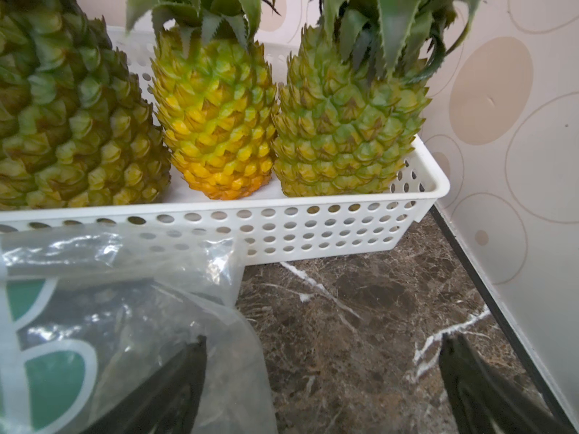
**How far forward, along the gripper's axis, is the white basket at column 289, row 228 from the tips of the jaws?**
84 millimeters

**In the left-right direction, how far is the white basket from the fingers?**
25 millimeters to the left

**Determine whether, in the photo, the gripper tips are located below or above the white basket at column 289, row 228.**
below

